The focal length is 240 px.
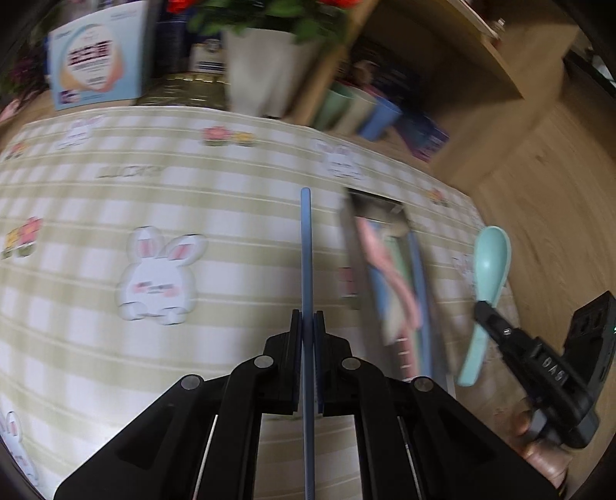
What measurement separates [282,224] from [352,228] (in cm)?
7.8

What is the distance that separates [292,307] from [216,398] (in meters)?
0.15

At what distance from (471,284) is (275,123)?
0.46 m

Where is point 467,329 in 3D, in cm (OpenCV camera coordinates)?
(25.5, 11.7, 29.8)

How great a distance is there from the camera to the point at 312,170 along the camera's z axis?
329 mm

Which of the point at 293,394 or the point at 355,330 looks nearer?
the point at 293,394

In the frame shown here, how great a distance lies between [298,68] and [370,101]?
7.48 inches

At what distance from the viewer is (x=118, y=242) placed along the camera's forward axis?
179 mm

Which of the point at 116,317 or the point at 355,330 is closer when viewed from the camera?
the point at 116,317

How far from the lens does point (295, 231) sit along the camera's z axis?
0.26 metres

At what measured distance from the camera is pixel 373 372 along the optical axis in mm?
76

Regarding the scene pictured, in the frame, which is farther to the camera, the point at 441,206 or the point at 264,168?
the point at 441,206

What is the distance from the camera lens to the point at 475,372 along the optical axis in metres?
0.15

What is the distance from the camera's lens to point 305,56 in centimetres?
28.5

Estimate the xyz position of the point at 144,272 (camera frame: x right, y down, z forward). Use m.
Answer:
(-0.148, 0.016, 0.179)

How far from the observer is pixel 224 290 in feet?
0.66

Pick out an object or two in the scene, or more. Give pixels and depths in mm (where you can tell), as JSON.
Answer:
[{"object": "thin blue plastic chopstick", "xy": [306, 249]}, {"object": "checked bunny-print worktop", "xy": [115, 215], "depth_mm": 188}, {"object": "steel tray", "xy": [352, 231], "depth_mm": 256}]

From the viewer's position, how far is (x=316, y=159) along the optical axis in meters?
0.35
